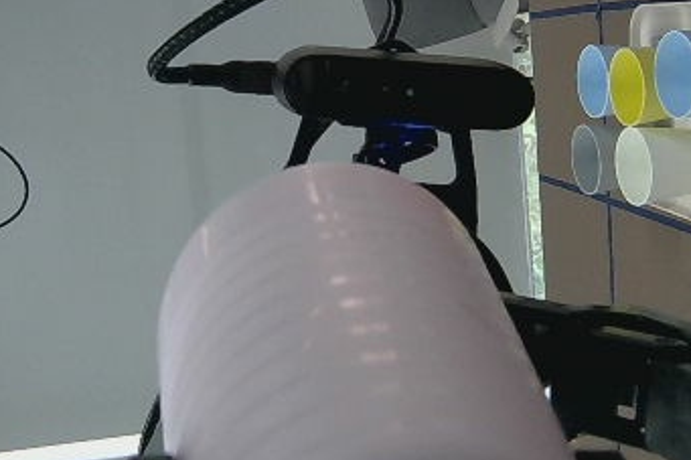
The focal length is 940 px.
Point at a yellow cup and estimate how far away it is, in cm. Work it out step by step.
Position in the image: (633, 92)
Edge pixels: (629, 50), (641, 121)
Span in pixels = √((641 - 629)² + (121 - 50)²) = 72 px
True span ≈ 7.0 cm
Depth = focal length × true span / span in pixels = 940 × 7.0 / 72 = 91.4 cm
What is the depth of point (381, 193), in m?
0.177
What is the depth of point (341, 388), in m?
0.130
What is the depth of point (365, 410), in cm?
12.6
